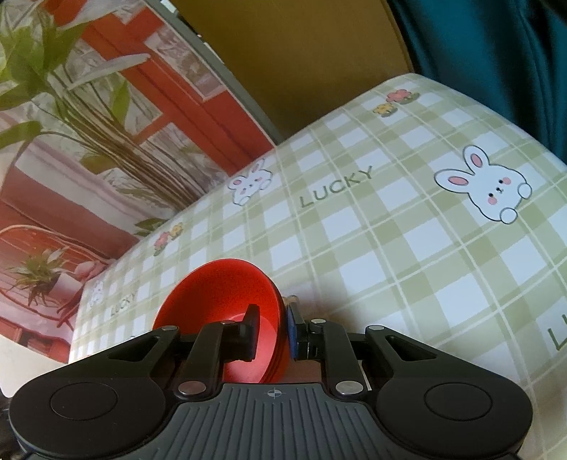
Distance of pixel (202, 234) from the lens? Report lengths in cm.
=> Around 40 cm
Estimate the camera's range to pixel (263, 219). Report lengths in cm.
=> Around 34 cm
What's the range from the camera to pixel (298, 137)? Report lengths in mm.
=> Around 425 mm
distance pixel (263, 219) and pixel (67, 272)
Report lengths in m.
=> Around 0.64 m
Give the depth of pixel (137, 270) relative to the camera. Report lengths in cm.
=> Around 46 cm
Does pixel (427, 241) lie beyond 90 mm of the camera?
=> Yes
